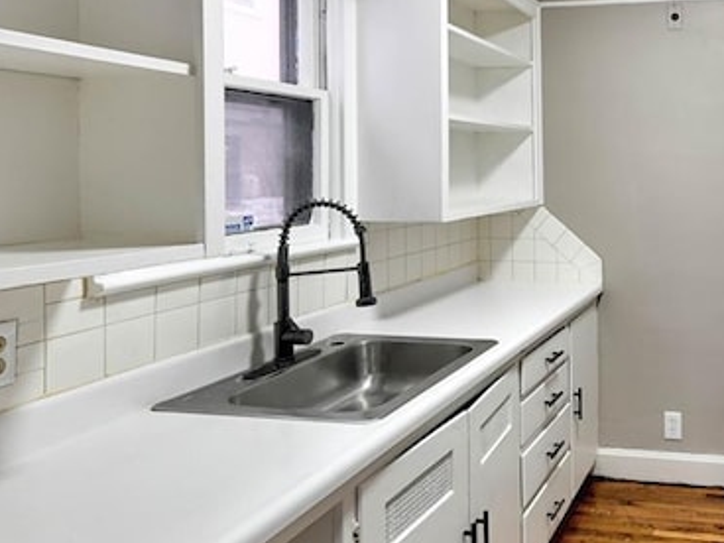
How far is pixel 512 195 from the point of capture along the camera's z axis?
4860 mm

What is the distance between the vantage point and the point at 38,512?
156 cm

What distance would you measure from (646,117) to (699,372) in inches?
44.8

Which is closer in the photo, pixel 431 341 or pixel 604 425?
pixel 431 341

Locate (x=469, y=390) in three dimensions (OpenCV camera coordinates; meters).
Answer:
(0.24, 0.27, 2.55)

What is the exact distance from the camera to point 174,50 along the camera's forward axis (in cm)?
183

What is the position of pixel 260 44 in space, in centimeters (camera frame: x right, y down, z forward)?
(-27, -61, 299)

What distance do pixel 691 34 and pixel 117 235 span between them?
358cm

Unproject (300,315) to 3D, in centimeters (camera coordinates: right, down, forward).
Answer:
(-17, 12, 304)

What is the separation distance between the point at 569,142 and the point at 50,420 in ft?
11.5

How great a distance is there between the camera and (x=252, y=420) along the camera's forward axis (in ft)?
7.03

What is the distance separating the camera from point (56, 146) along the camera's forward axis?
1.95 metres

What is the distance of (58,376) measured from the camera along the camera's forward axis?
77.7 inches

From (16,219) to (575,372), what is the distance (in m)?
2.84

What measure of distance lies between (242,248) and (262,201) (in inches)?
8.9

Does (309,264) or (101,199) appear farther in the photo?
(309,264)

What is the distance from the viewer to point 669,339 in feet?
16.3

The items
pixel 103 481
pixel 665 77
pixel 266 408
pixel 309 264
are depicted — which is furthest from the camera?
pixel 665 77

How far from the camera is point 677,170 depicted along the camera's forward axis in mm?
4903

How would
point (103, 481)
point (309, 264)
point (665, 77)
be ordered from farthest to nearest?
point (665, 77) → point (309, 264) → point (103, 481)

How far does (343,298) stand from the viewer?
335 cm

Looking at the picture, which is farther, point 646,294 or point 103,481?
point 646,294

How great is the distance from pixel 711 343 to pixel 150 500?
12.4ft
